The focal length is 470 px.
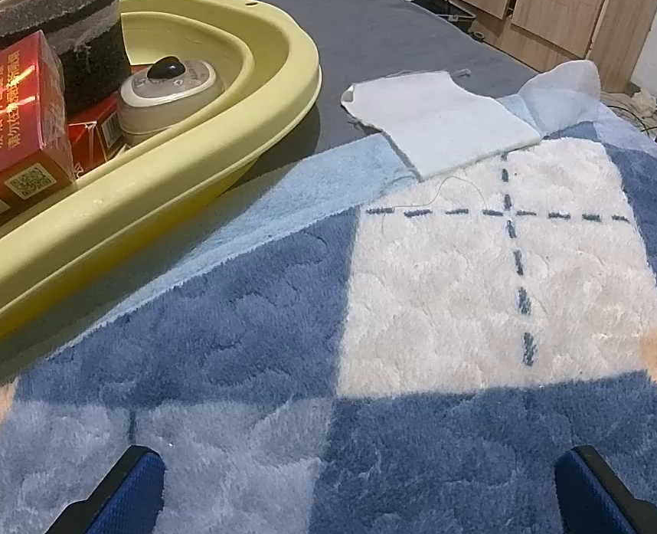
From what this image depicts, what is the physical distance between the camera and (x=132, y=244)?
0.153 m

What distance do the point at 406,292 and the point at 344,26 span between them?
230mm

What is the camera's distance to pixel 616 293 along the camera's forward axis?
0.132 m

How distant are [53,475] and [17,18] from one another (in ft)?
0.630

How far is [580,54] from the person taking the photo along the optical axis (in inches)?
51.12

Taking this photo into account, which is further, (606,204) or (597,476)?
(606,204)

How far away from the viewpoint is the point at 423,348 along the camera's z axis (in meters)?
0.123

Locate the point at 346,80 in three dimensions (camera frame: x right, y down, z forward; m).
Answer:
(0.008, -0.097, 0.233)

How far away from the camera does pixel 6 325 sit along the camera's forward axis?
0.434 feet

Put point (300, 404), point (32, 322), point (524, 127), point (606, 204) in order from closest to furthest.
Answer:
1. point (300, 404)
2. point (32, 322)
3. point (606, 204)
4. point (524, 127)

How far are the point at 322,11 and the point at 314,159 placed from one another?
19.8cm

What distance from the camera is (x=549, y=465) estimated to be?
3.84 inches

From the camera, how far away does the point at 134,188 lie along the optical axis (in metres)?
0.143

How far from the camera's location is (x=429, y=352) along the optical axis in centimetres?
12.2

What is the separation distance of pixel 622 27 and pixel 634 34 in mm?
93

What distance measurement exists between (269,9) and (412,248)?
0.167 metres

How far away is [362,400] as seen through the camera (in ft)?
0.375

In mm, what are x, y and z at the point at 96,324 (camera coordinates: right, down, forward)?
(-73, 16, 135)

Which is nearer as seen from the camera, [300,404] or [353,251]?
[300,404]

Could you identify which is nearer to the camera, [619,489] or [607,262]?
[619,489]

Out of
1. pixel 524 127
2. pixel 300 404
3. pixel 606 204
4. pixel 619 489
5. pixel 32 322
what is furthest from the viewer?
pixel 524 127

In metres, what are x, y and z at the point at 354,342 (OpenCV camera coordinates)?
(0.007, 0.020, 0.127)

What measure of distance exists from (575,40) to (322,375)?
5.343ft
